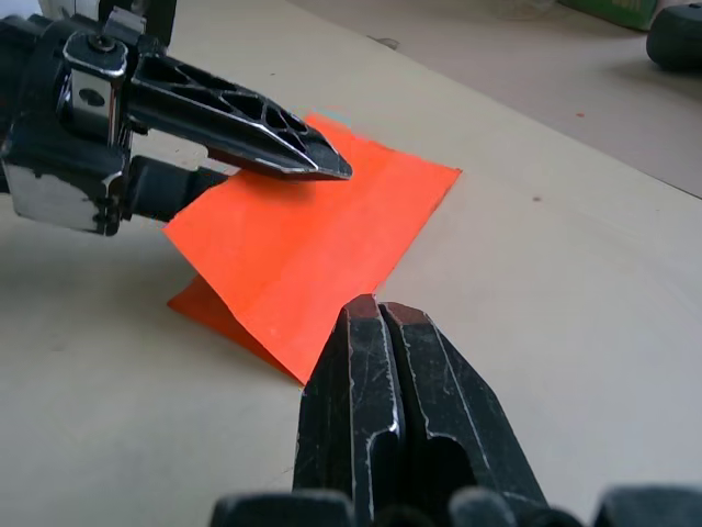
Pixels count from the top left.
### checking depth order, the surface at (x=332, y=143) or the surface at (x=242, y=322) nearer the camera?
The surface at (x=242, y=322)

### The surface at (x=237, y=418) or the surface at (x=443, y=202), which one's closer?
The surface at (x=237, y=418)

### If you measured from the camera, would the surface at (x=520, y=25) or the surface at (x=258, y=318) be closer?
The surface at (x=258, y=318)

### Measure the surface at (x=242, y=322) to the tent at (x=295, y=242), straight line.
37 mm

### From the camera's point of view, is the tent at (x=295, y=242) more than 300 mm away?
Nope

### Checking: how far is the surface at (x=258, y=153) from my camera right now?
147 mm

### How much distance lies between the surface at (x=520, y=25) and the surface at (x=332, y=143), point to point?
232 mm

